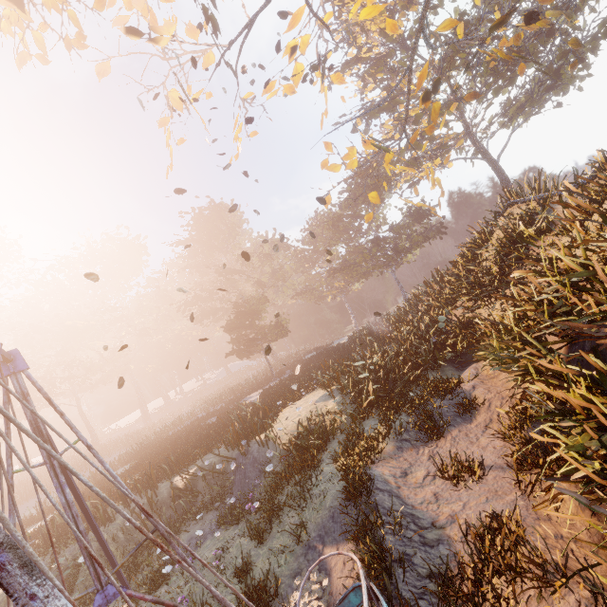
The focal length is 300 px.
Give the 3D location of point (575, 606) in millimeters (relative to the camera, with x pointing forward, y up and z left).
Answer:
(3312, -3307, -2966)

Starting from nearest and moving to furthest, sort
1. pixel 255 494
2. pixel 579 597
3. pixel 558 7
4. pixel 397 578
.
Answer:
pixel 579 597
pixel 397 578
pixel 255 494
pixel 558 7

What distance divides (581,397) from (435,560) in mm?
3433

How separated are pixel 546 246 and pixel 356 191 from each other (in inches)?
1288

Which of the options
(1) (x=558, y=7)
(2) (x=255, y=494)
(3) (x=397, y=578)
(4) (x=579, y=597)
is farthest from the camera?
(1) (x=558, y=7)

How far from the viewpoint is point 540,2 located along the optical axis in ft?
41.0

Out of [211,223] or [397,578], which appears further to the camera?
[211,223]

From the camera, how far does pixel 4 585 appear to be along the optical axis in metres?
0.89

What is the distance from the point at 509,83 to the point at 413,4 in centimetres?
1181

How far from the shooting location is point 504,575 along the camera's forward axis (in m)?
4.16

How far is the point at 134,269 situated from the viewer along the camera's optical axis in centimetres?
5925

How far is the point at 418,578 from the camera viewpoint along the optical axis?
183 inches

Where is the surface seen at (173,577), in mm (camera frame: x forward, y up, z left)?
(7902, -7124, 3396)

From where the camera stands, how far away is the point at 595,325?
4.04 meters

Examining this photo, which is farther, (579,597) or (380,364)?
(380,364)

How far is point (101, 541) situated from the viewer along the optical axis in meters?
6.88

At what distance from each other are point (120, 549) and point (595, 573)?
514 inches

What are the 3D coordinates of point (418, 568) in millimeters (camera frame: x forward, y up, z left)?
(4824, -4214, -1832)

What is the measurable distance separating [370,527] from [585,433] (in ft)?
12.9

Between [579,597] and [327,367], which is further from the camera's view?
[327,367]

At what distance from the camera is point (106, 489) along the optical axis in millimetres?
17000

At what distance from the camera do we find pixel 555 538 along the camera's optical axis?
466cm

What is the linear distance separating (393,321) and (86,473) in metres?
37.9
